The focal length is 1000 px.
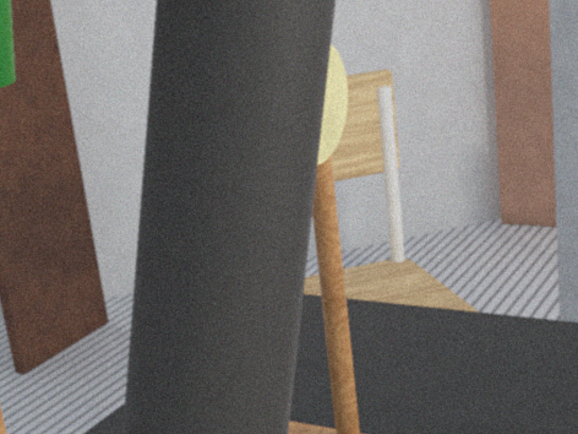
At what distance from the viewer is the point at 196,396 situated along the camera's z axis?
1.037 feet

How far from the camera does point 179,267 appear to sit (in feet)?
1.019

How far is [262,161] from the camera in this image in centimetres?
30.4

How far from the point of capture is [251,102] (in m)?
0.299

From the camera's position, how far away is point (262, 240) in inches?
12.20

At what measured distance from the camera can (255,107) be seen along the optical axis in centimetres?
30.0

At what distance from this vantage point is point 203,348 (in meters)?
0.313

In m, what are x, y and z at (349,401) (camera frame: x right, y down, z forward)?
(0.049, 0.149, 0.809)

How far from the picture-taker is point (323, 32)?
311 mm

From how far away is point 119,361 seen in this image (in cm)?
285.3
